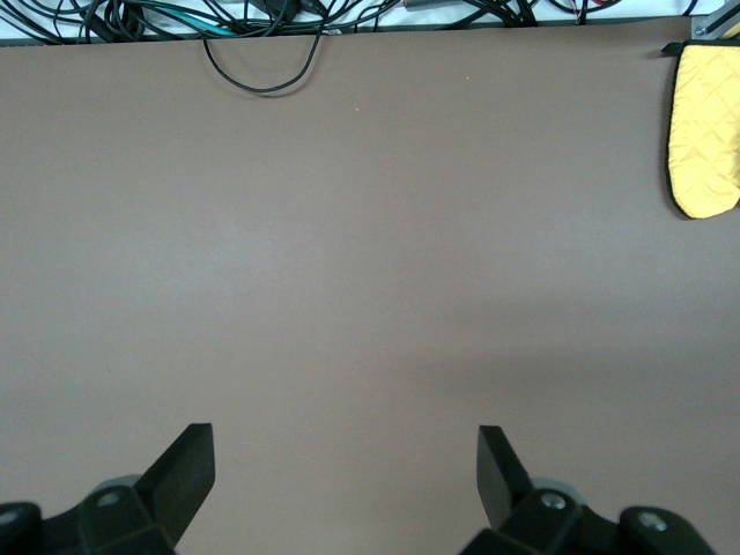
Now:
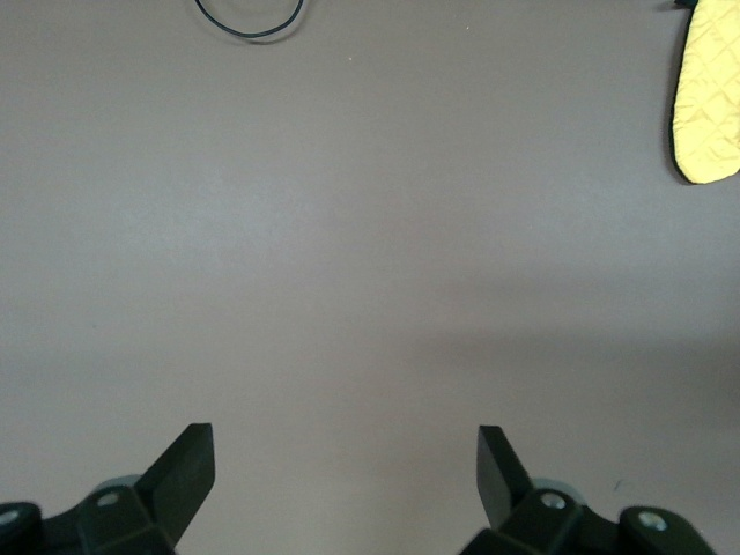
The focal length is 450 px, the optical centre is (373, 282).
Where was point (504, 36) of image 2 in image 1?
[502, 84]
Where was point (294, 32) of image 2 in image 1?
[303, 86]
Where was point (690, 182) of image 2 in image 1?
[689, 217]
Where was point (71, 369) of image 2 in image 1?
[84, 414]
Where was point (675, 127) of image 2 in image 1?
[671, 166]
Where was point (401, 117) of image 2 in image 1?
[407, 162]
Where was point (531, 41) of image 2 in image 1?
[528, 88]
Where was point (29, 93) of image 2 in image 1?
[53, 148]
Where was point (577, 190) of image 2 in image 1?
[580, 227]
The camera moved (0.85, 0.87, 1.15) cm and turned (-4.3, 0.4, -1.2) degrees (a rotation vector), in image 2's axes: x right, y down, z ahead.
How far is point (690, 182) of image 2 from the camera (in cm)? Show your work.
Match in image 1: (689, 217)
Lens distortion: small
Corrected for the turn = (689, 217) rotated by (4.3, -0.4, 1.2) degrees = (690, 189)
Parallax in y = 189 - 182 = 7 px, too small to triangulate
Depth ~ 58.3 cm
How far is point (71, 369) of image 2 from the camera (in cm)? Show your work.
Match in image 1: (84, 414)
Lens distortion: small
Corrected for the turn = (84, 414) rotated by (4.3, -0.4, 1.2) degrees = (83, 373)
Parallax in x = 83 - 71 = 12 px
Pixels from centre = 83 - 373 = -290 px
Depth = (focal length * move right - pixels from centre * move ahead) / parallax = (450 * 0.85 - (-290) * 1.15) / 12 = (382.5 - (-333.5)) / 12 = 716 / 12 = 59.7 cm
